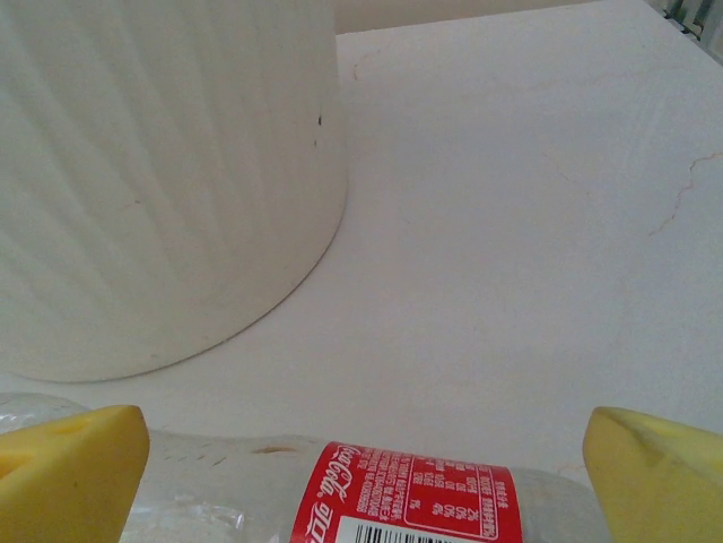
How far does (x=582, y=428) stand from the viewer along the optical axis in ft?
0.503

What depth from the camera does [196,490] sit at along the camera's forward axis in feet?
0.503

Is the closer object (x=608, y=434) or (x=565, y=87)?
(x=608, y=434)

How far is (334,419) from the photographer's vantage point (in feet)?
0.541

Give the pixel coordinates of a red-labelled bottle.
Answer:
(407, 505)

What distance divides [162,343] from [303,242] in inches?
2.79

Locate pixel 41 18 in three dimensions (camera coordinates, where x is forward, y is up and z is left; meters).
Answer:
(0.088, 0.050, 0.063)

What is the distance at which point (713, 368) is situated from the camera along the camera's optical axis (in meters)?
0.162

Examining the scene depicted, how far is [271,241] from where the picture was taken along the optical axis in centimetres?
17.6

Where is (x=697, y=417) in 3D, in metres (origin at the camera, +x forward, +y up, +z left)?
(0.151, -0.050, -0.116)

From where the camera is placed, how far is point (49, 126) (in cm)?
10.1

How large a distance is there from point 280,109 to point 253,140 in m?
0.015

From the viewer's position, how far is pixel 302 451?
156 millimetres

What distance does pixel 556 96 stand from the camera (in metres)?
0.288

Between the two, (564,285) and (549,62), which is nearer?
(564,285)

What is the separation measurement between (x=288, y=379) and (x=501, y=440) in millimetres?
82

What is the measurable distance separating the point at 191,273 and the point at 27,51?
81 millimetres

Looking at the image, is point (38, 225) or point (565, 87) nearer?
point (38, 225)
